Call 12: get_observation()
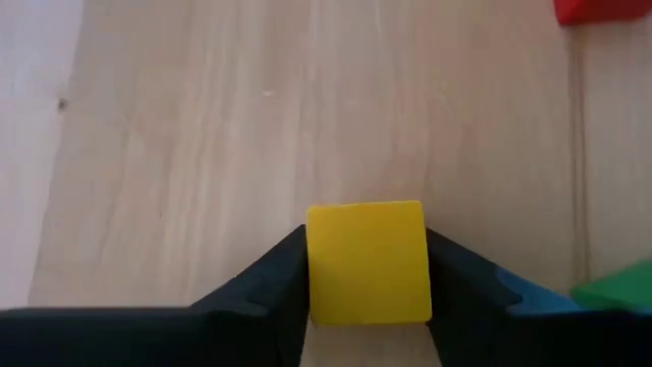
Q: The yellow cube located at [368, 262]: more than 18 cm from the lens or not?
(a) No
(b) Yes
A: a
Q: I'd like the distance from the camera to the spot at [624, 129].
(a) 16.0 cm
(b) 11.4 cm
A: b
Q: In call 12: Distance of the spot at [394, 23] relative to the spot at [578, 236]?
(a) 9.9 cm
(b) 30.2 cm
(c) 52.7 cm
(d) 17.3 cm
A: a
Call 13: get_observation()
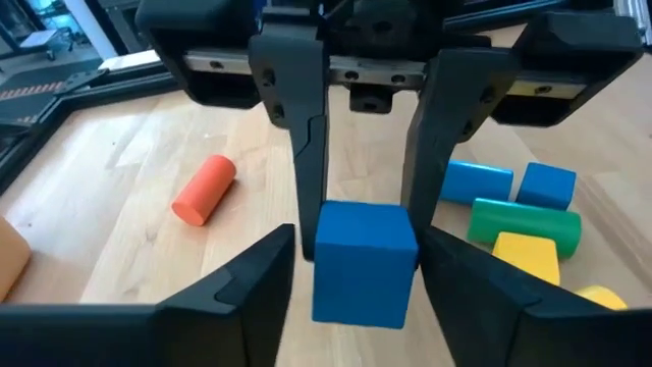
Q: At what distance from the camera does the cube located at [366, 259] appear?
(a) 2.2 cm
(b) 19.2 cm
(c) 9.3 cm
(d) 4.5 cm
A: c
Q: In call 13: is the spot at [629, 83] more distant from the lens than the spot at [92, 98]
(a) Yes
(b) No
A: b
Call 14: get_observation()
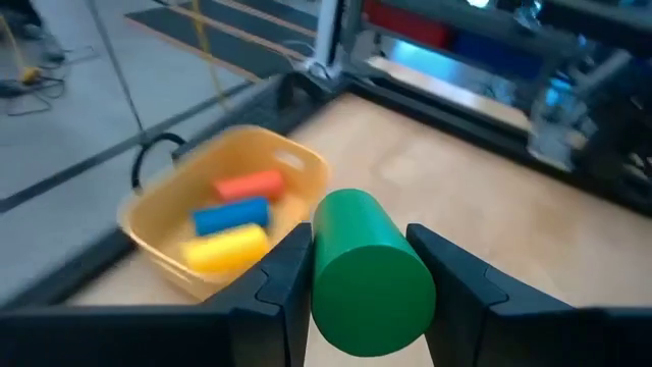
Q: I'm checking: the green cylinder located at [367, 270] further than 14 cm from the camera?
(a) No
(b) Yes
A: a
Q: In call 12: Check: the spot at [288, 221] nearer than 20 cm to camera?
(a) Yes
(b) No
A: a
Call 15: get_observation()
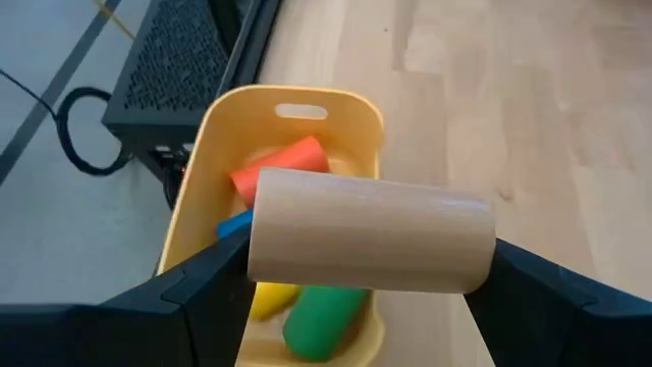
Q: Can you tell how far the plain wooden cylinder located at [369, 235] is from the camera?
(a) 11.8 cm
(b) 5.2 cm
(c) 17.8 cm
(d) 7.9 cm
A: d
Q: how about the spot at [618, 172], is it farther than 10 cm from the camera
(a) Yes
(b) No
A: a
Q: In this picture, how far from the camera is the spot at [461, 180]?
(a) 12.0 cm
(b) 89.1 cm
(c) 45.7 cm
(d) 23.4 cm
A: d
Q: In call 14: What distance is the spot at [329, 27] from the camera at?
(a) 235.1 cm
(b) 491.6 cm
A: a
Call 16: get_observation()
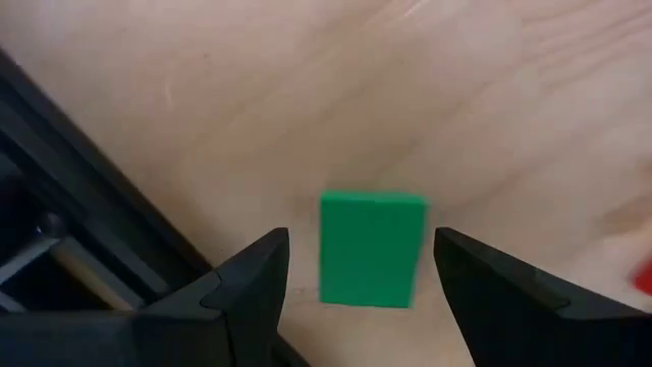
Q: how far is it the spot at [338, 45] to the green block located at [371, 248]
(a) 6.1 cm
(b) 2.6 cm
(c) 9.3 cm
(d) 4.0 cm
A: a
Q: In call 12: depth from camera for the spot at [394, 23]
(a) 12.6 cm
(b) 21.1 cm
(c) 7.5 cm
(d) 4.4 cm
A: a
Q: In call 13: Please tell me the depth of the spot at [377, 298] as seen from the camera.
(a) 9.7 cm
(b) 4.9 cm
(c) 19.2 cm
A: a
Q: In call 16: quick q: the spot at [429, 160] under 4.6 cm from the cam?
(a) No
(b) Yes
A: a
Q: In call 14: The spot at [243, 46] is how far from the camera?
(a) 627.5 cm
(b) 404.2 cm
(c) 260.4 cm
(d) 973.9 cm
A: c
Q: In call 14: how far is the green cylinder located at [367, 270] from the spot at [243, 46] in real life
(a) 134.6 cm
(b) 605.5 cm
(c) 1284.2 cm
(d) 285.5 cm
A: d
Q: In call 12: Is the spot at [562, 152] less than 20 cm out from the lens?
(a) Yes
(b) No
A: a
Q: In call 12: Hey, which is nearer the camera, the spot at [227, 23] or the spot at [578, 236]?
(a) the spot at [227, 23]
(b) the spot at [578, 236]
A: b
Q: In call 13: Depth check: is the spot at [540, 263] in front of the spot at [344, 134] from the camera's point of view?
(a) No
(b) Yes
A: b
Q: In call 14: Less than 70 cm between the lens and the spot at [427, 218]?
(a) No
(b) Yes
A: b
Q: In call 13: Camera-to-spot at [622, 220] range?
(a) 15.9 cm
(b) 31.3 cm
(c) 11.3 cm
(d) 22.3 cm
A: d
